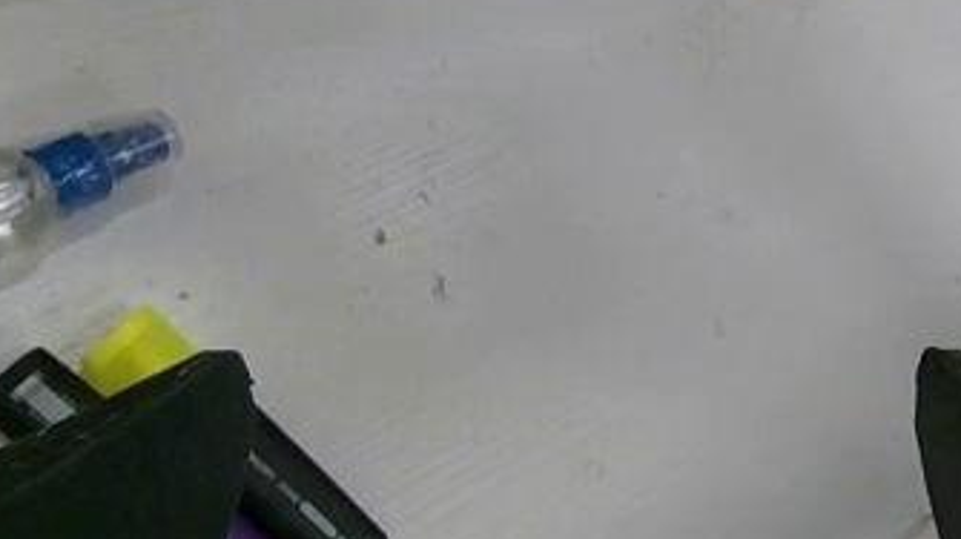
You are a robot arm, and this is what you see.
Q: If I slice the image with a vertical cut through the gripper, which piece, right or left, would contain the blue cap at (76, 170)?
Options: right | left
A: left
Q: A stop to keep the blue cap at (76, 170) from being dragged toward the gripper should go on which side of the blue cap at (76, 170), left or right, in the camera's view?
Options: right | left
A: right
